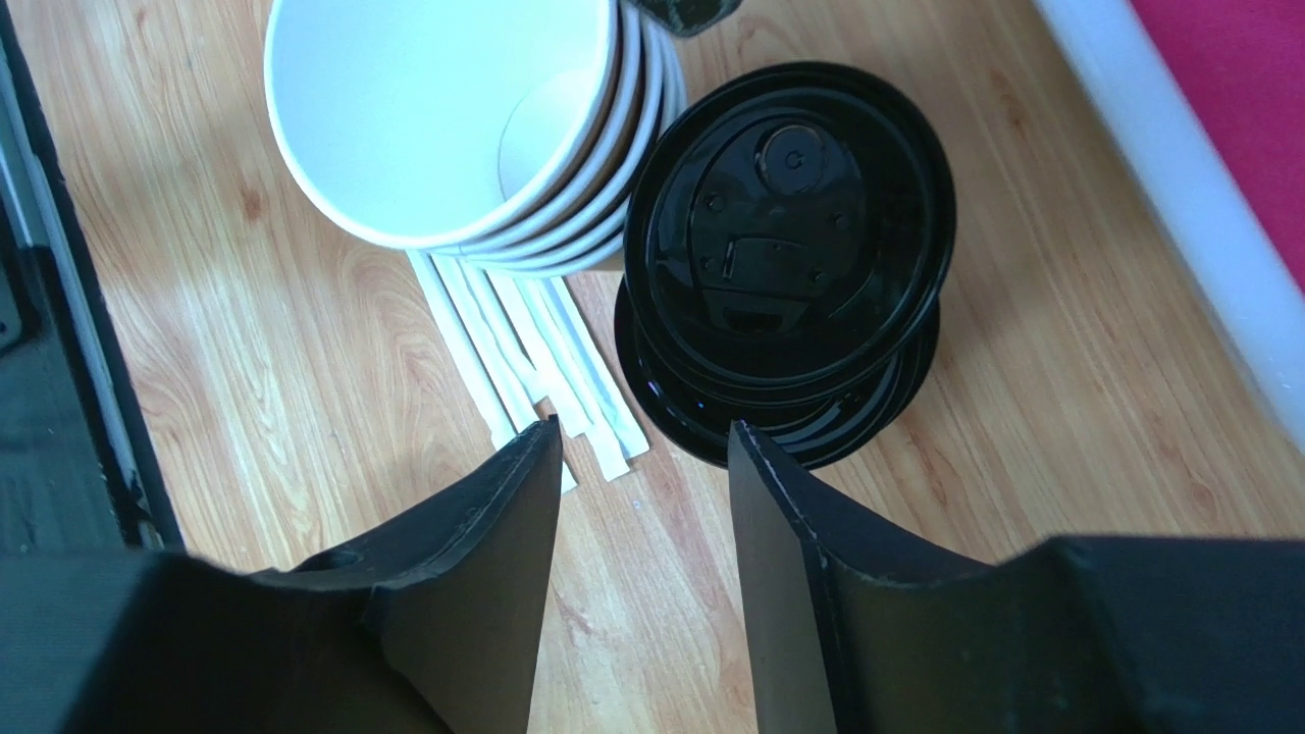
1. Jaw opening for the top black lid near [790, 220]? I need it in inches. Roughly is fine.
3 in
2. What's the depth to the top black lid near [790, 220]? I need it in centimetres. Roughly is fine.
19 cm
